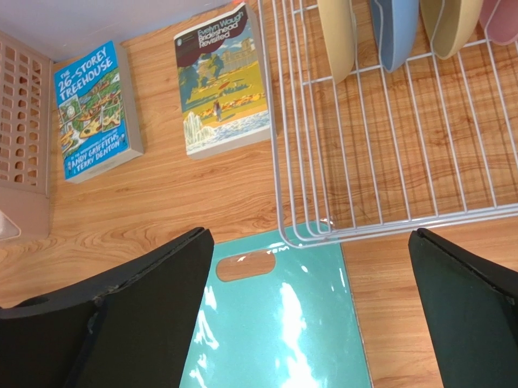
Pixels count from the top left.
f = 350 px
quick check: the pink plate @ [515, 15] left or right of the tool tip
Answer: Right, judging by the image.
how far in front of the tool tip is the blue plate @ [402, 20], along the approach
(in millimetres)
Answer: The blue plate @ [402, 20]: 221 mm.
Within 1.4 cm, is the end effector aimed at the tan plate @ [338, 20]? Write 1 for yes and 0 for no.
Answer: 0
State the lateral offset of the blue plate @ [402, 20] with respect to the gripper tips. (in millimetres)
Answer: About 81 mm right, I think.
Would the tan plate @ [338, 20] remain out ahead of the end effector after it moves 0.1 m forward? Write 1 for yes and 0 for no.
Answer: 1
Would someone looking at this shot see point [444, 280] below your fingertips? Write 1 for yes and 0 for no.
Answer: 1.
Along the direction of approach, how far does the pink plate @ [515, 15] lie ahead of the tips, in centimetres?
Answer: Estimated 24.6 cm.
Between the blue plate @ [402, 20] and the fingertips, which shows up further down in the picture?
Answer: In the picture, the fingertips appear further down.
